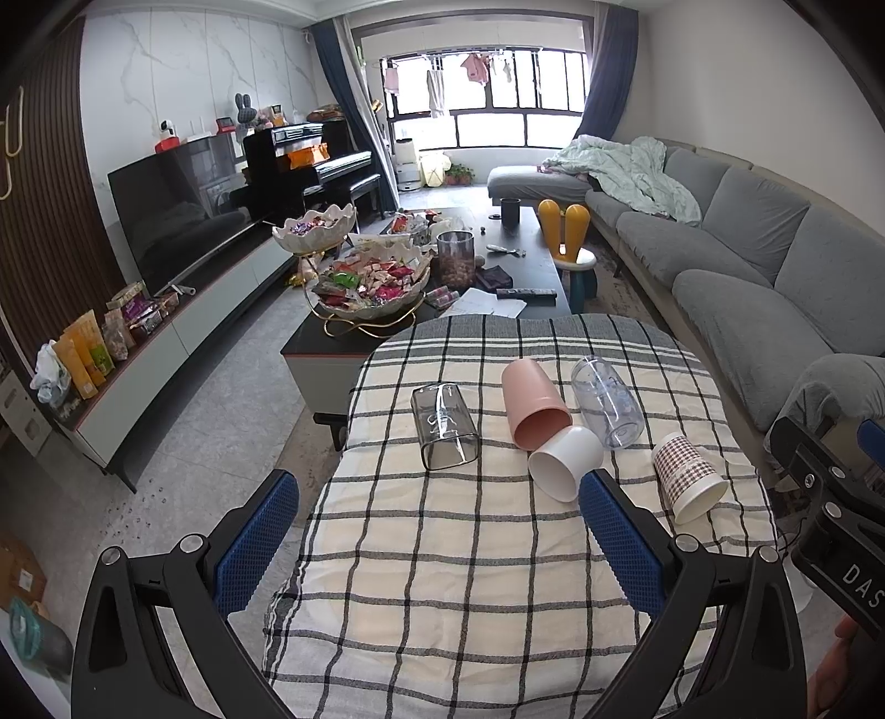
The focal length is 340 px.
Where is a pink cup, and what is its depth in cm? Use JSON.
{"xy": [536, 408], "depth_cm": 35.9}
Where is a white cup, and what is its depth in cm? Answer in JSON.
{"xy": [573, 453], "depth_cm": 32.1}
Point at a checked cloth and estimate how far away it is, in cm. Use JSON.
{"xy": [449, 593], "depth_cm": 28.2}
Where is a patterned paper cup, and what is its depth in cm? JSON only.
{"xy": [692, 485], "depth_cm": 26.7}
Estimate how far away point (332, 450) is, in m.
1.038
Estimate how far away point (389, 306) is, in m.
0.706
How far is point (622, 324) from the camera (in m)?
0.569
